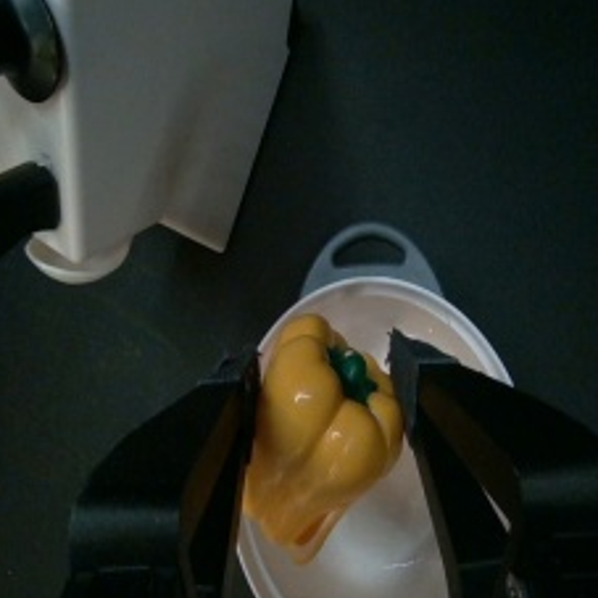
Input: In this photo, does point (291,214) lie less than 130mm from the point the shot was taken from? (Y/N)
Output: N
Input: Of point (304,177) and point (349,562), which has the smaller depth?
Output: Point (349,562)
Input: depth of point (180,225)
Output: About 176mm
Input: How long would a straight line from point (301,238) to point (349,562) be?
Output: About 120mm
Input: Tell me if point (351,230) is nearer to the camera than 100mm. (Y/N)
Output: N
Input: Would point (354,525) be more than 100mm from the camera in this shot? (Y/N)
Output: Y
